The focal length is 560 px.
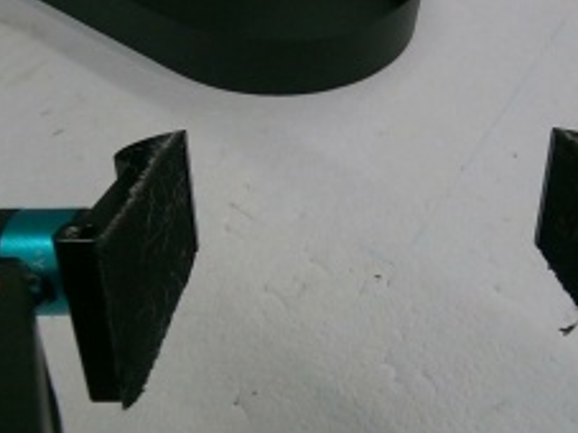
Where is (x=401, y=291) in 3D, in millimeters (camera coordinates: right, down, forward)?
(38, 25, 188)

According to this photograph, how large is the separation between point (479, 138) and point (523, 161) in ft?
0.068

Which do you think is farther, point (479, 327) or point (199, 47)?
point (199, 47)

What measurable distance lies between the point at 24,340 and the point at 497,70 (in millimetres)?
259

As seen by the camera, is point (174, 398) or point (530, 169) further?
point (530, 169)

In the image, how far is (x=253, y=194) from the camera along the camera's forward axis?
8.43 inches

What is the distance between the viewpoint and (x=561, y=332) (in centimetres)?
17.8

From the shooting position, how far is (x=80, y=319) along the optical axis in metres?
0.078

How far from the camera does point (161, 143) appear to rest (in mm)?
101

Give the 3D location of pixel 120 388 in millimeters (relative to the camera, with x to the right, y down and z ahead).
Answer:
(-24, 25, 82)

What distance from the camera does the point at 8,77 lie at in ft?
0.842

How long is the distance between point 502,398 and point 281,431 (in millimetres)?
67

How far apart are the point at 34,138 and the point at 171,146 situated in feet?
0.507

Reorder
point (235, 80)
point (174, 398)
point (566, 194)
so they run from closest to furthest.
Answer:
point (566, 194)
point (174, 398)
point (235, 80)

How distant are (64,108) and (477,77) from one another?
19.1 centimetres

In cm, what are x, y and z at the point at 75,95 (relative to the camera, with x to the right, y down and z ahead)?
(-9.4, -5.4, 24.9)

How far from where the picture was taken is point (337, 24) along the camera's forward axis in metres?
0.289

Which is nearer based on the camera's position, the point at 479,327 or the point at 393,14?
the point at 479,327

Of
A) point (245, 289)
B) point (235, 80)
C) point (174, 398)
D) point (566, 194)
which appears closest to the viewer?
point (566, 194)

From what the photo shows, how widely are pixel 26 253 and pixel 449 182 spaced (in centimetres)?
17.2

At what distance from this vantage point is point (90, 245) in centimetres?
7.5

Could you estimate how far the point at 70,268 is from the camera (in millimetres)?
76

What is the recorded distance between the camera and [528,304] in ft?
0.605
